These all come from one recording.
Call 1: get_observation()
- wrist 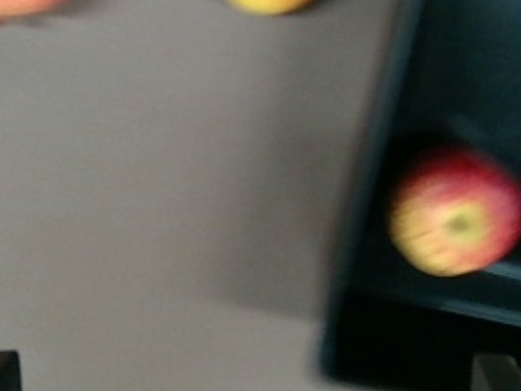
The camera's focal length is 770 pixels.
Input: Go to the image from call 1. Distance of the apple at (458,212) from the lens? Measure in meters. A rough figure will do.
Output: Around 0.43 m
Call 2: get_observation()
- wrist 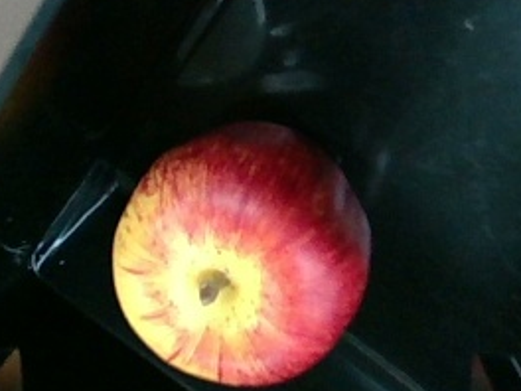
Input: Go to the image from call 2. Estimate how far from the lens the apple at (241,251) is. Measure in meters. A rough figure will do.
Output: Around 0.20 m
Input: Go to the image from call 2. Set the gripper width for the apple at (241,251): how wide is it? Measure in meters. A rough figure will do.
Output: Around 0.07 m
